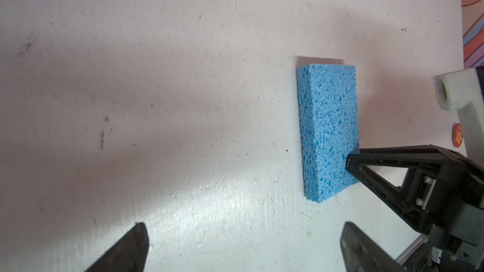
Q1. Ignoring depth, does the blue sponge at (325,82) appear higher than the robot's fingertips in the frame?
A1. yes

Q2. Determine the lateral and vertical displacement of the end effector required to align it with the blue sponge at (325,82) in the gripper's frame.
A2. 8.1 centimeters right, 2.3 centimeters up

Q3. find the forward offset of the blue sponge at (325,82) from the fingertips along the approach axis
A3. about 13.4 centimeters

